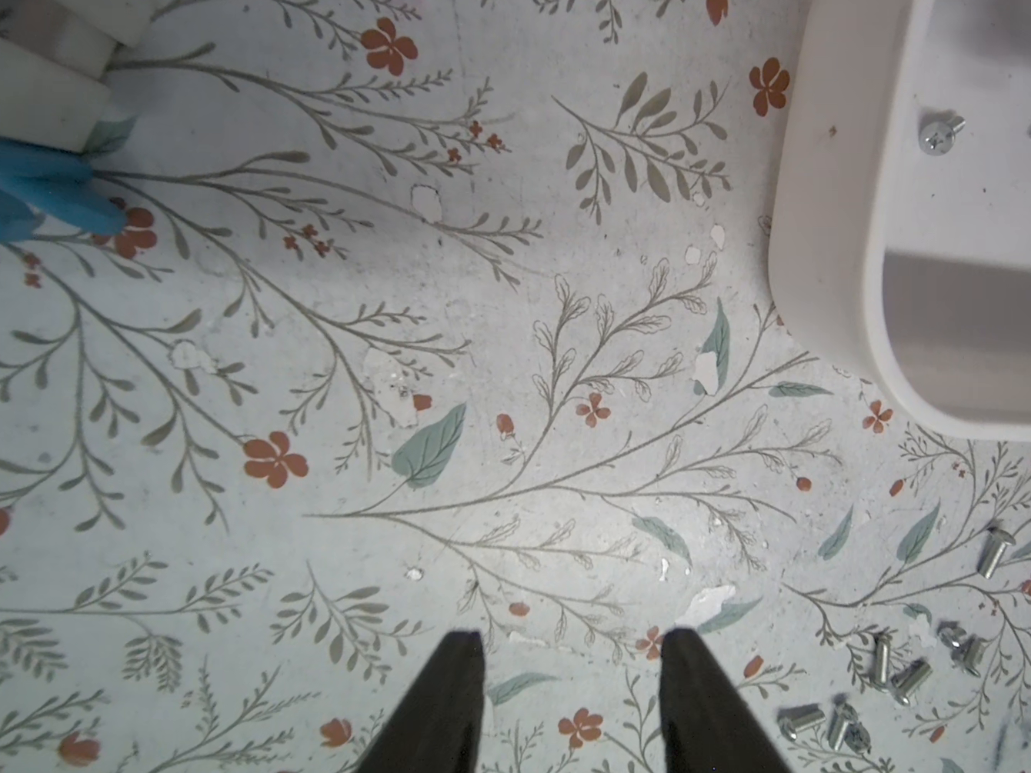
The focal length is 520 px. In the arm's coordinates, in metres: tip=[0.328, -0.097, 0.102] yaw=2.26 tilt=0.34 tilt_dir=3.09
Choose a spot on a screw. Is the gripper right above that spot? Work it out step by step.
Screw: pixel (998, 539)
Going straight down, the gripper lands at: (523, 451)
Error right in the picture ≈ 0.225 m
Error up in the picture ≈ -0.061 m
Picture right, in the arm's axes = (cos(yaw), sin(yaw)) = (cos(2.26), sin(2.26)) = (-0.636, 0.772)
Picture up, in the arm's axes = (-sin(yaw), cos(yaw)) = (-0.772, -0.636)
Move = error right × picture right + error up × picture up = 0.225 × (-0.636, 0.772) + (-0.061) × (-0.772, -0.636) = (-0.096, 0.212) m
Target = tip + move = (0.328, -0.097) + (-0.096, 0.212) = (0.232, 0.115) m
Length of the move = √((-0.096)² + 0.212²) = 0.233 m
Lined up (within 0.02 m)? 0.233 ≥ 0.02, so no
